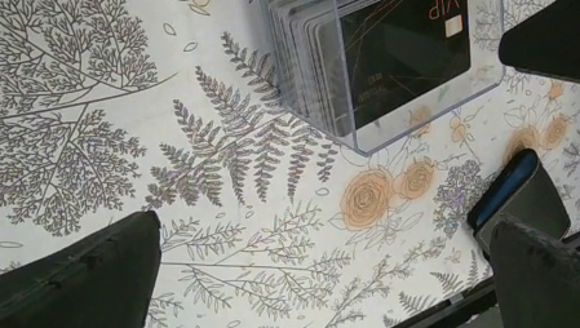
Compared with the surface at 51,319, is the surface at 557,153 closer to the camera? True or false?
false
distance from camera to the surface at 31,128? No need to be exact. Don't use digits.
nine inches
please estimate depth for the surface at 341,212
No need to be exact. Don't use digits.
thirteen inches
